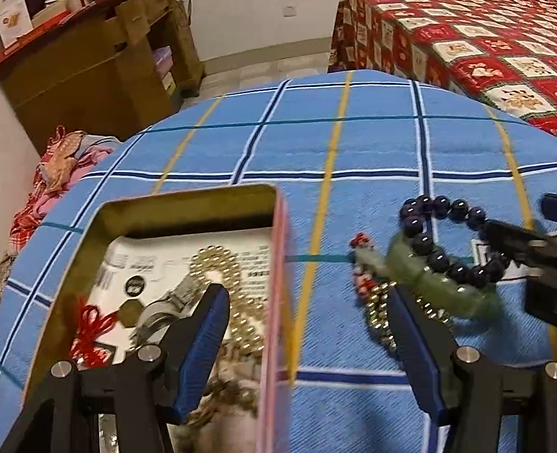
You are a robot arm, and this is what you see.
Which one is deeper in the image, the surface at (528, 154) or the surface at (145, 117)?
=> The surface at (145, 117)
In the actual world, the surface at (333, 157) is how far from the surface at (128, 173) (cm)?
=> 20.9 cm
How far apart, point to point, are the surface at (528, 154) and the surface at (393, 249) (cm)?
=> 16.5 cm
